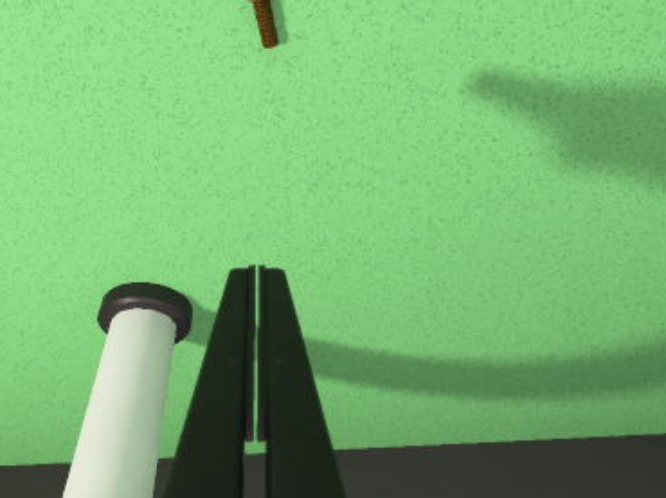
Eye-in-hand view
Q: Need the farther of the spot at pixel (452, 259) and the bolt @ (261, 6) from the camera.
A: It's the spot at pixel (452, 259).
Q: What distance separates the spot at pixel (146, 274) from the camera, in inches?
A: 15.2 inches.
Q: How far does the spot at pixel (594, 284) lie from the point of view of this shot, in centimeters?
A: It's about 47.8 centimeters away.
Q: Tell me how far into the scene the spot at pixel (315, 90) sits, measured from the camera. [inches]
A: 10.7 inches from the camera.
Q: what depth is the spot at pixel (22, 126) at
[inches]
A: Approximately 10.1 inches.
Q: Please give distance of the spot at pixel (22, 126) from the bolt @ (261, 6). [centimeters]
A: Approximately 18.1 centimeters.
